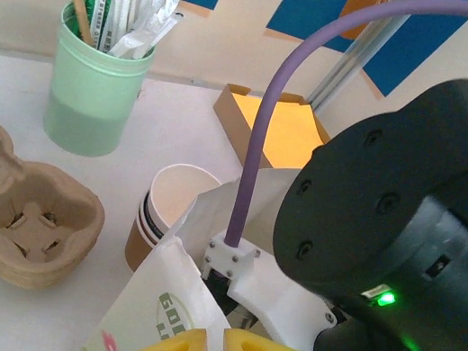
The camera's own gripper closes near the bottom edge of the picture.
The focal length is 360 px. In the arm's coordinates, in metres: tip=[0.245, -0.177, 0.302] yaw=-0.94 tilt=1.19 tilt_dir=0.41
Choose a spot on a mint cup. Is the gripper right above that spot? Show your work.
Mint cup: pixel (95, 85)
Spot straight below the gripper: below the image
Offset right in the image: about -0.060 m
Offset up in the image: about 0.323 m
Image right, in the arm's axes = (cos(yaw), sin(yaw)) = (cos(-0.94), sin(-0.94)) = (0.590, -0.808)
Image up, in the arm's axes = (-sin(yaw), cos(yaw)) = (0.808, 0.590)
Move = offset right * image right + offset up * image up = -0.060 * (0.590, -0.808) + 0.323 * (0.808, 0.590) = (0.226, 0.239) m
Goal = tip + move = (0.245, -0.177) + (0.226, 0.239) = (0.471, 0.062) m
Length of the move = sqrt(0.226^2 + 0.239^2) = 0.329 m
Lined up (within 0.02 m)? 0.329 >= 0.02, so no
